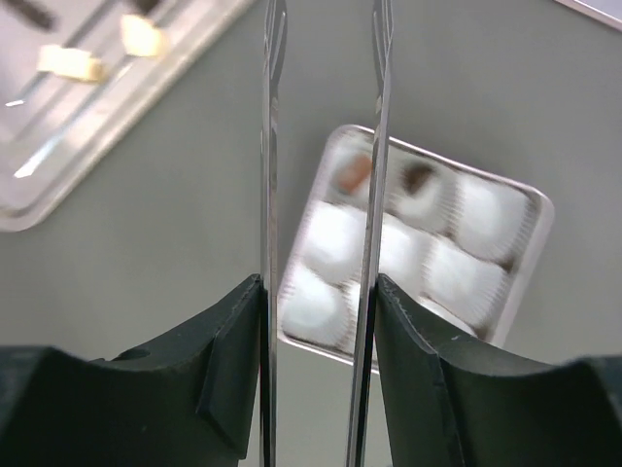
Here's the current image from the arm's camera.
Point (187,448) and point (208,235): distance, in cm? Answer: 29.5 cm
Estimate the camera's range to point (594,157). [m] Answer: 0.351 m
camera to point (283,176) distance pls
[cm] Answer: 34.6 cm
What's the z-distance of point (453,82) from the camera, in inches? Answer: 13.5 in
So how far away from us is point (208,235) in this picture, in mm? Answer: 350 mm
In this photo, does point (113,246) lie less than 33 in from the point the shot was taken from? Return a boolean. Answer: True
